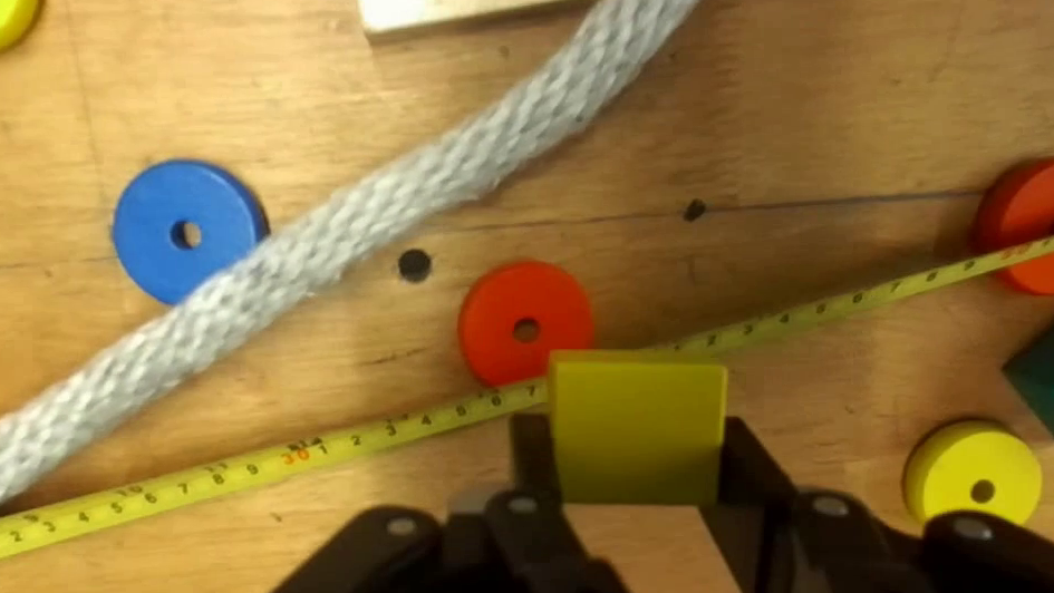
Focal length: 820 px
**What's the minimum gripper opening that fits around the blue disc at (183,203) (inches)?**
I'd estimate 1.5 inches.

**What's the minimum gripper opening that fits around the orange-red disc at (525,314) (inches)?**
I'd estimate 1.4 inches.

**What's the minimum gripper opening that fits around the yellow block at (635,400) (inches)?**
I'd estimate 1.3 inches.

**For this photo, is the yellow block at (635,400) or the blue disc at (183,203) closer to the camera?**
The yellow block, it seems.

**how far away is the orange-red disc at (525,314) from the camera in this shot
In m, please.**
Close to 0.217 meters.

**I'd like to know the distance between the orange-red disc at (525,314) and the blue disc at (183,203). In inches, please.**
The distance is about 3.6 inches.

